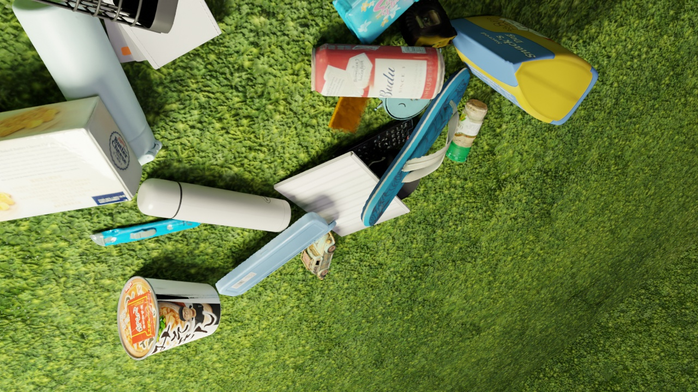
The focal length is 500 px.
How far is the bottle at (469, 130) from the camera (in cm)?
88.1
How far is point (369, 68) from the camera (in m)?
0.621
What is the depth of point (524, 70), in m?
0.675
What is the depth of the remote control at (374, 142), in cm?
81.2
